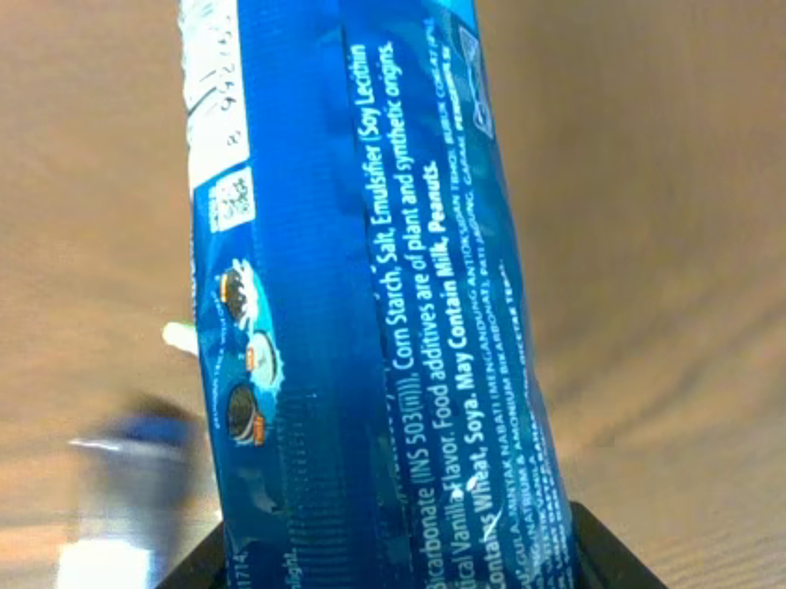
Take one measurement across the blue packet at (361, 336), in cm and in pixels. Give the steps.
Real span: about 3.9 cm
Endpoints: (199, 355), (525, 318)
Span in the image = sqrt((525 - 199)^2 + (355 - 318)^2) = 328 px
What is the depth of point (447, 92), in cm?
7.4
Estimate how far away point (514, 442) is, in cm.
6.7
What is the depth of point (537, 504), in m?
0.067
